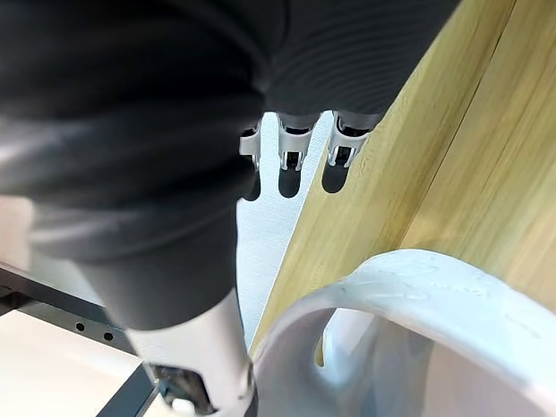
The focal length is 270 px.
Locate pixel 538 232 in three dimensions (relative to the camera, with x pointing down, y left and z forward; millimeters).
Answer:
(12, -129, 133)

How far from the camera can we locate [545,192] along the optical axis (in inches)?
5.16

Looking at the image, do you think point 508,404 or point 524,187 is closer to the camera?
point 508,404

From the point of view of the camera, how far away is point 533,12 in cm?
12.8

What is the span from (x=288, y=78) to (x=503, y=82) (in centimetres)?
13.4

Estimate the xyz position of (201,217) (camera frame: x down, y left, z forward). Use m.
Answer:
(0.002, 0.014, 0.050)

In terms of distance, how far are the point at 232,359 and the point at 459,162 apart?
14.9 cm

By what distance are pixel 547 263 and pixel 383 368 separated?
98mm

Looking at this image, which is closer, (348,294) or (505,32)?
(348,294)

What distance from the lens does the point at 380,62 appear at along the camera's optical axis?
0.216 ft

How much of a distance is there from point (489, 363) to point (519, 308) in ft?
0.126

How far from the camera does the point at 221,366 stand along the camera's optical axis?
2.46 inches

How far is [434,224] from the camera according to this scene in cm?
15.3

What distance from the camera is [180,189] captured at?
47 millimetres

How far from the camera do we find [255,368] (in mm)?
113

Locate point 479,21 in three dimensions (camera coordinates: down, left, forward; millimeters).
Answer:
(-94, -101, 137)

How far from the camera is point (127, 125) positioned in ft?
0.126

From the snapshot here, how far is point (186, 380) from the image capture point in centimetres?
6.0

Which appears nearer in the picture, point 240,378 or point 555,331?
point 240,378

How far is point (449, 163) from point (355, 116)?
80 millimetres

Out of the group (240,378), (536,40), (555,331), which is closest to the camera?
(240,378)

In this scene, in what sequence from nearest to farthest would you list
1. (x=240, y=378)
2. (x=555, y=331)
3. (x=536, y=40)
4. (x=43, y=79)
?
(x=43, y=79), (x=240, y=378), (x=555, y=331), (x=536, y=40)

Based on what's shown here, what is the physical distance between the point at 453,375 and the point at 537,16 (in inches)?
6.55
